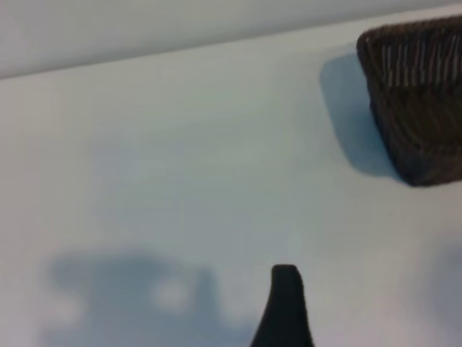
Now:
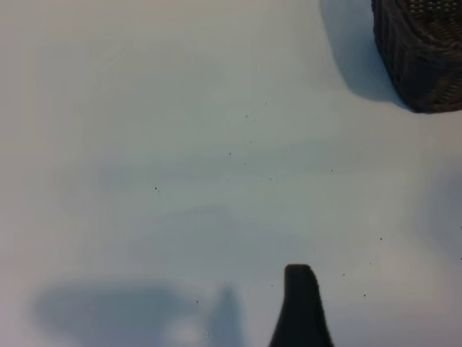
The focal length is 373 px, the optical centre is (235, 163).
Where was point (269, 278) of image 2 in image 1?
out of view
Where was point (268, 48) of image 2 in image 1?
[276, 127]
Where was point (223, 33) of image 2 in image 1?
[235, 114]
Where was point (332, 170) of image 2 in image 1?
[339, 249]
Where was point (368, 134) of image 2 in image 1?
[369, 211]
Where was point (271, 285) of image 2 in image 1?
out of view
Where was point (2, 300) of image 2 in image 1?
out of view
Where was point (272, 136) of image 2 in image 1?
[285, 218]
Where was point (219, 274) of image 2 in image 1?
out of view
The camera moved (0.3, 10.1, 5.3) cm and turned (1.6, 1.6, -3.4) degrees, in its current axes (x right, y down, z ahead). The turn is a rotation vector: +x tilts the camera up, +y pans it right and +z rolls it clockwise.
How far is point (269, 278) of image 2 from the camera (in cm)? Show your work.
Same point in image 1: out of view, so can't triangulate
Estimated depth ≈ 29.3 cm
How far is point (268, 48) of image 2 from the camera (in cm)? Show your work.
Same point in image 1: (276, 127)
Lens distortion: small
Without the rotation = (276, 127) rotated by (-1.6, -1.6, 3.4) degrees = (267, 140)
Disparity in y = 140 - 48 = 92 px
Pixels from centre = 140 - 163 = -23 px
Depth = (focal length · move down - pixels from centre · move ahead) / disparity = (373 · 10.1 - (-23) · 5.3) / 92 = (3767.3 - (-121.9)) / 92 = 3889.2 / 92 = 42.3 cm
